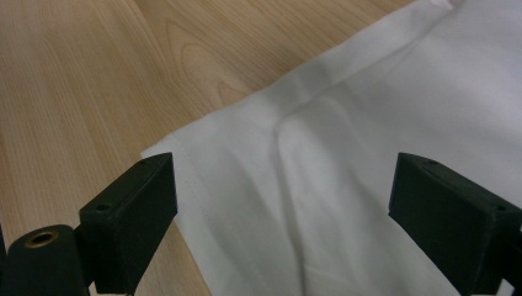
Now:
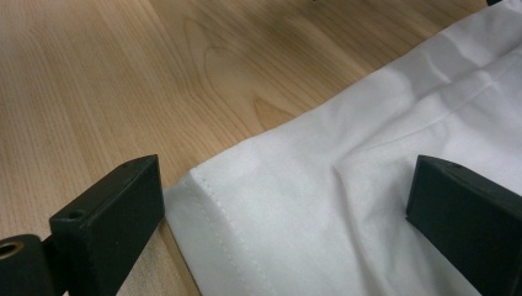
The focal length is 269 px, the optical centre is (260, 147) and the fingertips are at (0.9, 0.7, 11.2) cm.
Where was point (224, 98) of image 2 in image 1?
[195, 83]
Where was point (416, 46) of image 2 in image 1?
[351, 36]
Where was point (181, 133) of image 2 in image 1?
[162, 112]
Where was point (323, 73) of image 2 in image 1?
[275, 61]
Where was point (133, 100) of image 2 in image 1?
[126, 88]
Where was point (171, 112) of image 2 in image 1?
[155, 97]
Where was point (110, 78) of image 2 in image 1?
[108, 71]
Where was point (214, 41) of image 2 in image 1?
[189, 38]
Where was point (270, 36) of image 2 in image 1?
[233, 33]
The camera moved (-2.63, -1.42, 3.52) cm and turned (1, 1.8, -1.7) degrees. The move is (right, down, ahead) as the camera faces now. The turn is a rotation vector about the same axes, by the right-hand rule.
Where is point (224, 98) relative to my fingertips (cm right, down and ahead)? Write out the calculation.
In image 1: (195, 83)
Lens distortion: small
With the camera's turn undone = (195, 83) rotated by (-1, -1.8, 1.7) degrees = (188, 85)
Disparity in x = 188 - 224 = -36 px
Pixels from centre = 188 - 260 = -72 px
Depth = (focal length × move right - pixels from centre × move ahead) / disparity = (269 × (-2.63) - (-72) × 3.52) / (-36) = (-707.47 - (-253.44)) / (-36) = -454.03 / (-36) = 12.6 cm
Right of the camera = (x - centre x) × depth / focal length = (224 - 260) × 12.6 / 269 = -1.7 cm
Down from the camera = (y - centre y) × depth / focal length = (98 - 147) × 12.6 / 269 = -2.3 cm
From the fingertips = (right, down, depth) - fingertips = (-1.7, -2.3, 12.6) - (0.9, 0.7, 11.2) = (-2.6, -3.0, 1.4) cm
Is that point where the fingertips would close? no
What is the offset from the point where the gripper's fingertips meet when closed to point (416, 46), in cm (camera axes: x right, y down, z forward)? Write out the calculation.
In image 1: (351, 36)
Lens distortion: small
With the camera's turn undone = (351, 36) rotated by (-1, -1.8, 1.7) degrees = (344, 45)
Disparity in x = 344 - 416 = -72 px
Pixels from centre = 344 - 260 = 84 px
Depth = (focal length × move right - pixels from centre × move ahead) / disparity = (269 × (-2.63) - 84 × 3.52) / (-72) = (-707.47 - 295.68) / (-72) = -1003.15 / (-72) = 13.9 cm
Right of the camera ≈ 8.2 cm
Down from the camera ≈ -5.3 cm
From the fingertips = (right, down, depth) - fingertips = (8.2, -5.3, 13.9) - (0.9, 0.7, 11.2) = (7.3, -6.0, 2.7) cm
Is that point where the fingertips would close? no
